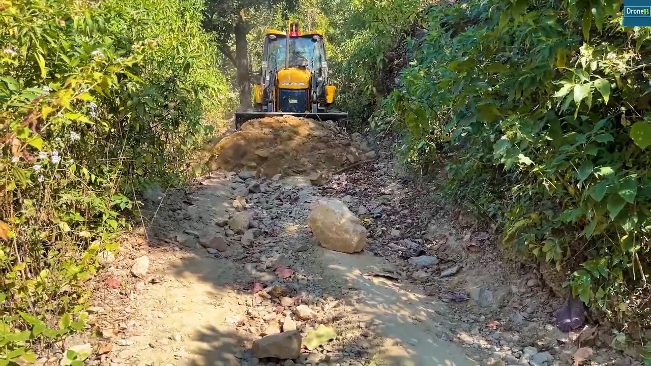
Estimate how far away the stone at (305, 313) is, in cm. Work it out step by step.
Opposite edges: (296, 305), (314, 319)
True size ≈ 15.5 cm
Size in pixels = √((314 − 296)² + (319 − 305)²) = 23 px
Focal length ≈ 450 px
Depth = focal length × true size / size in pixels = 450 × 15.5 / 23 = 303.3 cm
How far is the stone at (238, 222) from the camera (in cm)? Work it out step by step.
Opposite edges: (228, 222), (250, 222)
True size ≈ 23.8 cm
Size in pixels = 250 − 228 = 22 px
Depth = focal length × true size / size in pixels = 450 × 23.8 / 22 = 486.8 cm
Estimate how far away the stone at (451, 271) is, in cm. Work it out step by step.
Opposite edges: (439, 275), (461, 268)
True size ≈ 19.9 cm
Size in pixels = √((461 − 439)² + (275 − 268)²) = 23 px
Depth = focal length × true size / size in pixels = 450 × 19.9 / 23 = 389.3 cm
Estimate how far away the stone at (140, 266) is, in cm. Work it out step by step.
Opposite edges: (140, 256), (140, 277)
True size ≈ 16.1 cm
Size in pixels = 277 − 256 = 21 px
Depth = focal length × true size / size in pixels = 450 × 16.1 / 21 = 345.0 cm
